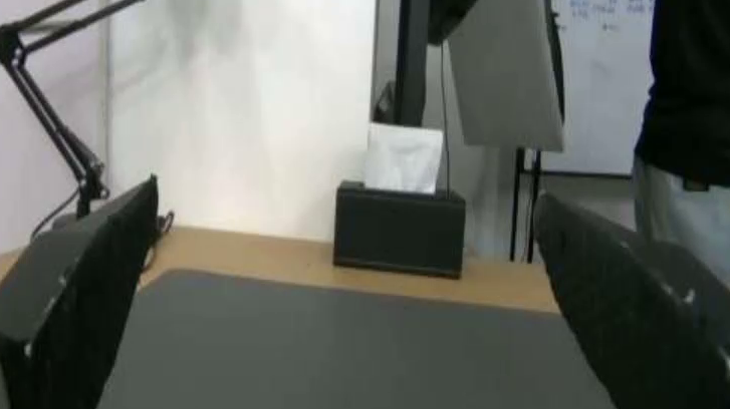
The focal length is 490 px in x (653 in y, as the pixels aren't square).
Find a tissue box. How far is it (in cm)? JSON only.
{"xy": [393, 231], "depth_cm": 74.7}
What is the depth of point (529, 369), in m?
0.468
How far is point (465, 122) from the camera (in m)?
2.153
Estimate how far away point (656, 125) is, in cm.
125.7
